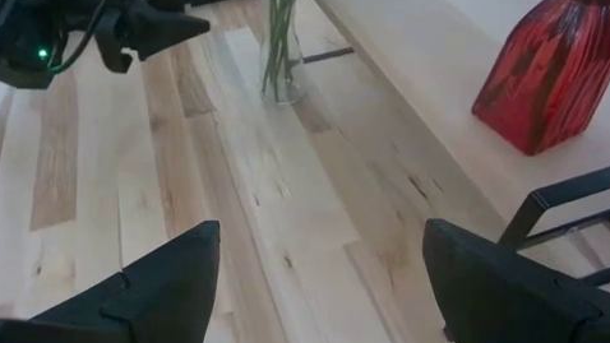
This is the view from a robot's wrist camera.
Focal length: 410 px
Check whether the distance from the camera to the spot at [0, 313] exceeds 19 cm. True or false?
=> true
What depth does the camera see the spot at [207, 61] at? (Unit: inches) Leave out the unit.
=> 23.2
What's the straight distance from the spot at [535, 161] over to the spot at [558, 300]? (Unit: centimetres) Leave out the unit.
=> 21.9
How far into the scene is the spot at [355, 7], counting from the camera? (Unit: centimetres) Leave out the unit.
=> 39.0
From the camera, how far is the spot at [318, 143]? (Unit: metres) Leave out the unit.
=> 0.478
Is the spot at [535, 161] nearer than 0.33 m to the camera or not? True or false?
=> true
